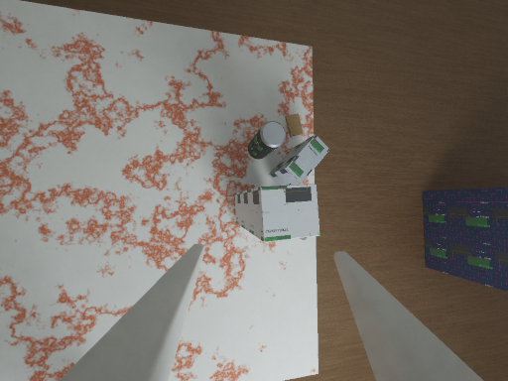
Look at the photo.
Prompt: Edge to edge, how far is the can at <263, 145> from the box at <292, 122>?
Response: ~0.07 meters

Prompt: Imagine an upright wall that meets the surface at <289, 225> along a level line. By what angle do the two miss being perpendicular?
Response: ~0 degrees

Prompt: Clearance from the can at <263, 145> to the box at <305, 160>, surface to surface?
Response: ~0.04 meters

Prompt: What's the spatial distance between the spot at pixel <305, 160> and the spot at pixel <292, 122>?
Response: ~0.17 meters

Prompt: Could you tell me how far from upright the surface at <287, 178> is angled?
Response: ~0 degrees

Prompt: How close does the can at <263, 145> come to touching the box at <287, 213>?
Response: ~0.08 meters

